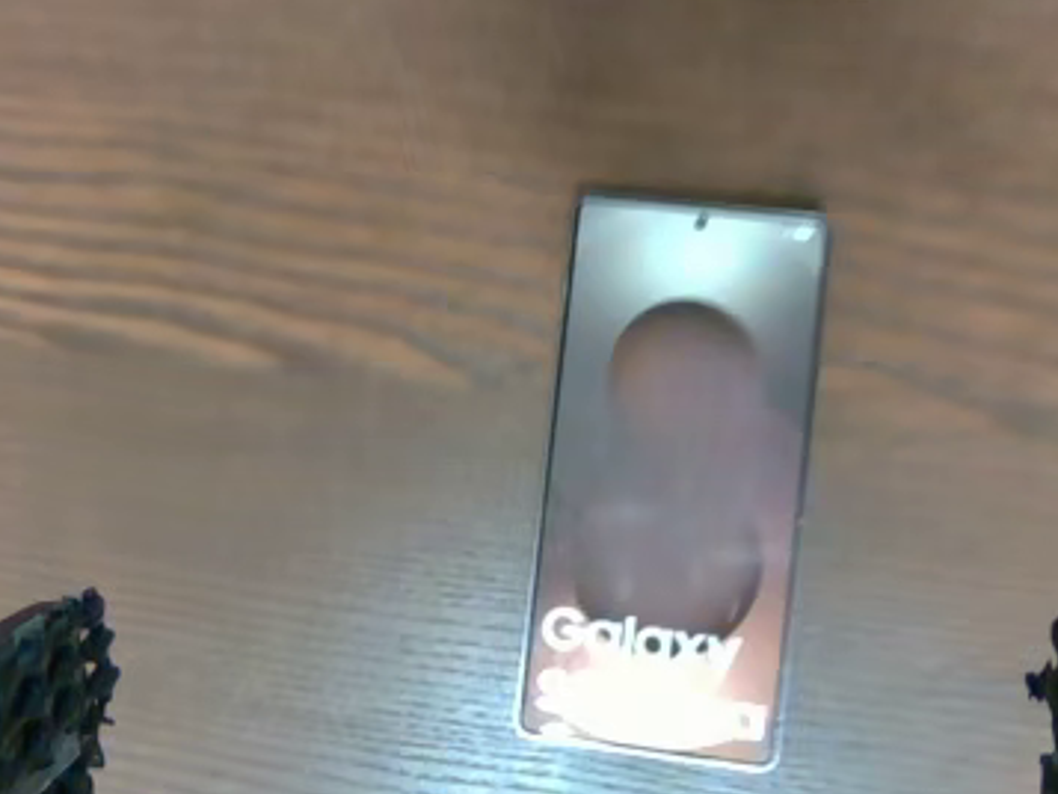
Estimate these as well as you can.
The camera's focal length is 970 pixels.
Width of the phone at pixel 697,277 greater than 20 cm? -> No
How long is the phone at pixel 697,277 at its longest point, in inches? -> Maybe 6.4 in.
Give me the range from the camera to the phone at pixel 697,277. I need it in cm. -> 28.7 cm from the camera.
